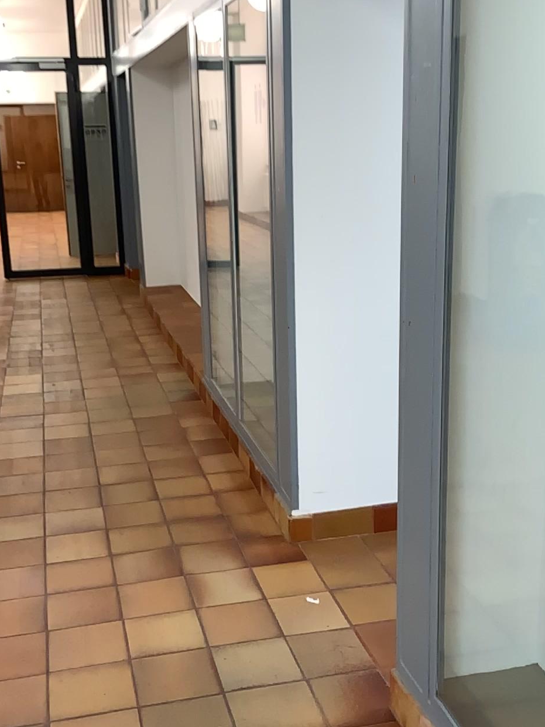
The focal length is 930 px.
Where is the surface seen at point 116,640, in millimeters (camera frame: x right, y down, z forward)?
(-497, 881, 2955)

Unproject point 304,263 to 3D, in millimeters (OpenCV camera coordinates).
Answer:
(120, -372, 3478)

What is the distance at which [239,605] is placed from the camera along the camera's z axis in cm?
316

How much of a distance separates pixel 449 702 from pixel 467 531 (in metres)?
0.44

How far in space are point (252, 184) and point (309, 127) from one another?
96cm

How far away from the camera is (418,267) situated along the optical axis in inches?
87.2

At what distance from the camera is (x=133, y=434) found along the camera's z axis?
4.85 metres

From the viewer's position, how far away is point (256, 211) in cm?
422

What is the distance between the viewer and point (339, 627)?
302 centimetres

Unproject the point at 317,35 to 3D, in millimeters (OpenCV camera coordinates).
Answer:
(160, -1156, 3295)

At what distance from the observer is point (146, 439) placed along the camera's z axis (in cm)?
479

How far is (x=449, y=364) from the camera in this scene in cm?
234

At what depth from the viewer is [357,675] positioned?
9.02ft

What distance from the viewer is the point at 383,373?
3.56 m

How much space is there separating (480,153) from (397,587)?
3.63 feet

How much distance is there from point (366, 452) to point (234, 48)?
192 cm
